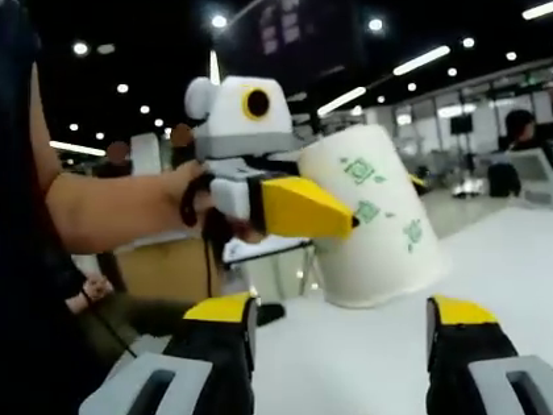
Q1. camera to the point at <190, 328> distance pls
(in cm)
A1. 9.3 cm

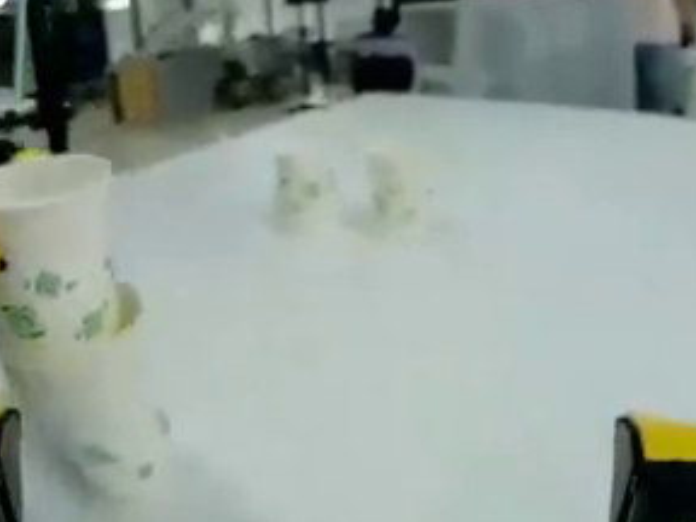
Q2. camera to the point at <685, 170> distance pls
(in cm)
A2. 59.5 cm

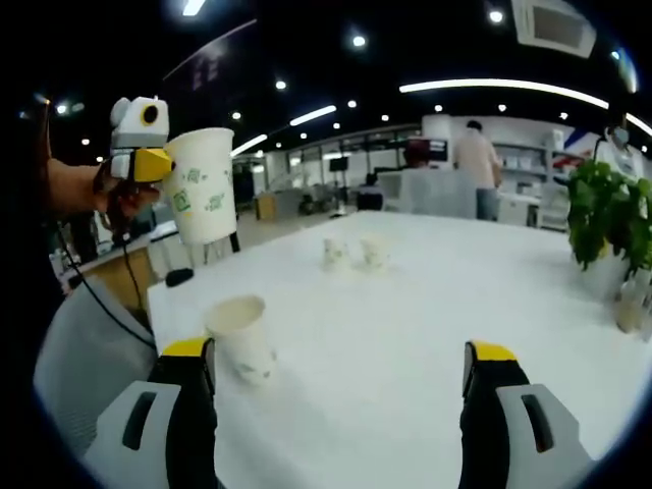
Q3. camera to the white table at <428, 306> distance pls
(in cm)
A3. 33.5 cm

